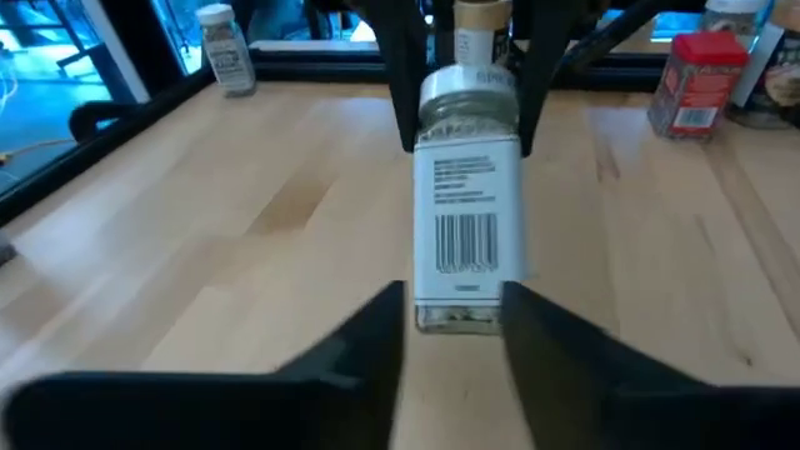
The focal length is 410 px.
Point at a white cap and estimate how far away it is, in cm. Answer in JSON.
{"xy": [456, 79], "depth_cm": 16.2}
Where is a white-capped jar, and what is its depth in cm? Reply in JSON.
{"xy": [468, 180], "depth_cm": 15.2}
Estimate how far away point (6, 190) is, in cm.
38.8
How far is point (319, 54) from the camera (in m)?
0.598
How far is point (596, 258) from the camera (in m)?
0.284
